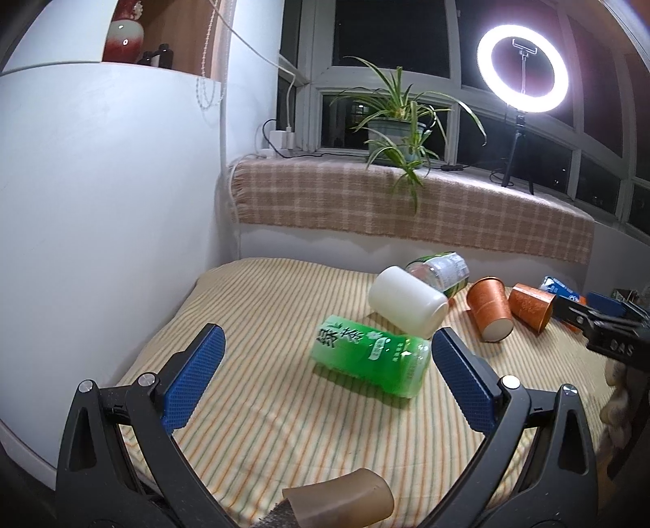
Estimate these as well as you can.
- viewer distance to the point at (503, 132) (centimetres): 92.9
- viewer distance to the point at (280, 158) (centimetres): 62.4
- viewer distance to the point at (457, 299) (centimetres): 39.6
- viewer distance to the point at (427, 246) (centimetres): 48.8
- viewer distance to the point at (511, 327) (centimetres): 27.3
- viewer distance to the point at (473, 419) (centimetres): 6.1
